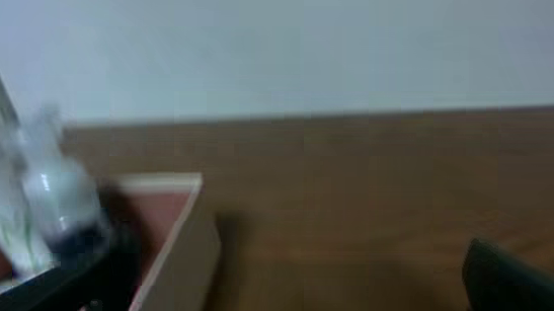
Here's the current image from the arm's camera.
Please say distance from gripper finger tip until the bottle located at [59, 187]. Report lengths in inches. About 9.2 inches.
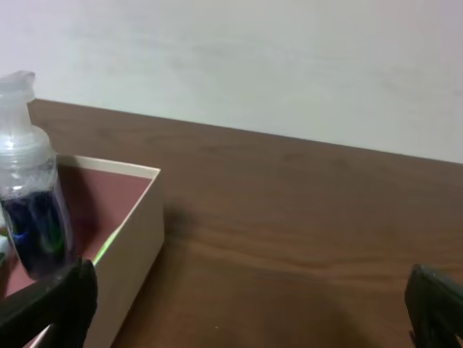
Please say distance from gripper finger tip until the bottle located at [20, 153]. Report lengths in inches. About 9.0 inches.
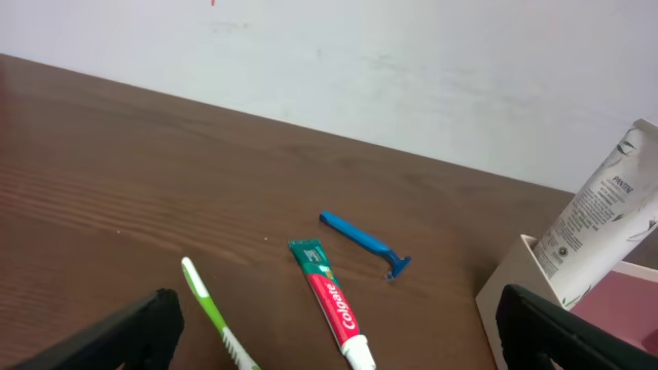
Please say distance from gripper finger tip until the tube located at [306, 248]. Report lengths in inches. About 9.5 inches.
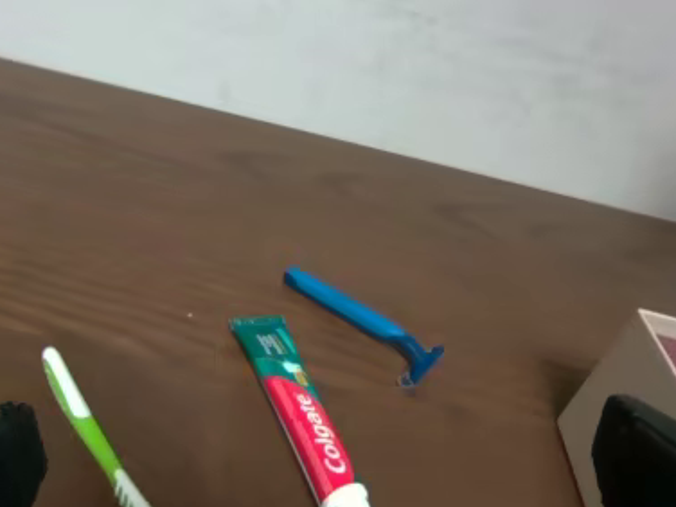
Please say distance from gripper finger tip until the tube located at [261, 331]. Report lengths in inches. About 9.5 inches.
